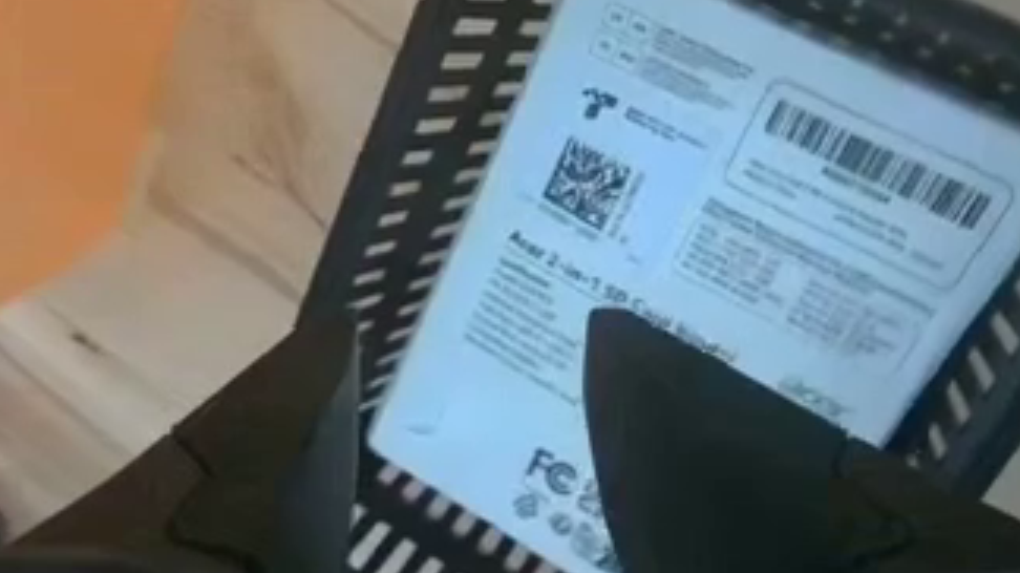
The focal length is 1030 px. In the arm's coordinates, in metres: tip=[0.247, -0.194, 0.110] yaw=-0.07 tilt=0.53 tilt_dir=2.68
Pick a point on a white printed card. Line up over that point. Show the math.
White printed card: at (735, 240)
Where the gripper would land: (671, 204)
Offset right in the picture ≈ 0.010 m
Offset up in the picture ≈ -0.005 m
Picture right, in the arm's axes = (cos(yaw), sin(yaw)) = (cos(-0.07), sin(-0.07)) = (0.998, -0.070)
Picture up, in the arm's axes = (-sin(yaw), cos(yaw)) = (0.070, 0.998)
Move = offset right * picture right + offset up * picture up = 0.010 * (0.998, -0.070) + (-0.005) * (0.070, 0.998) = (0.010, -0.006) m
Target = tip + move = (0.247, -0.194) + (0.010, -0.006) = (0.257, -0.200) m
Distance to move = sqrt(0.010^2 + (-0.006)^2) = 0.012 m
Lined up already (within 0.02 m)? 0.012 < 0.02, so yes
